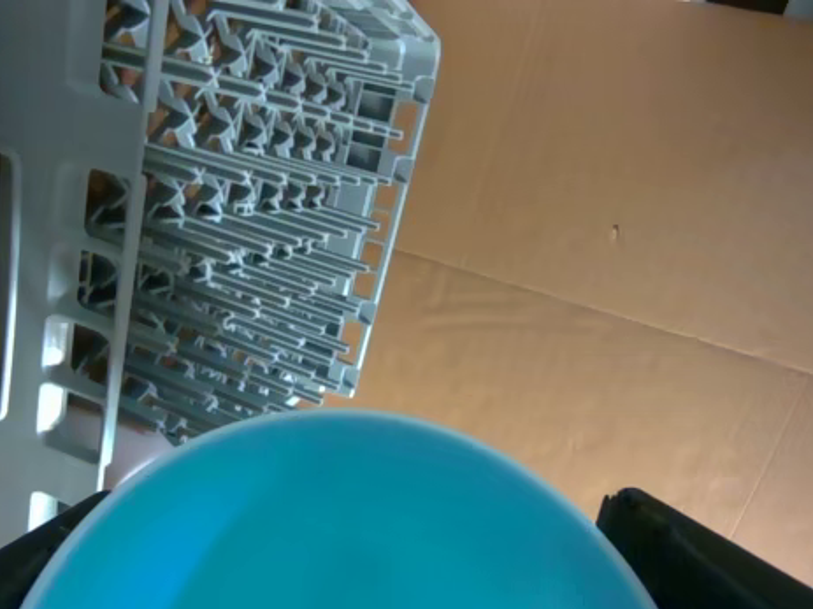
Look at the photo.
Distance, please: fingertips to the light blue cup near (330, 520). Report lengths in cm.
0.5 cm
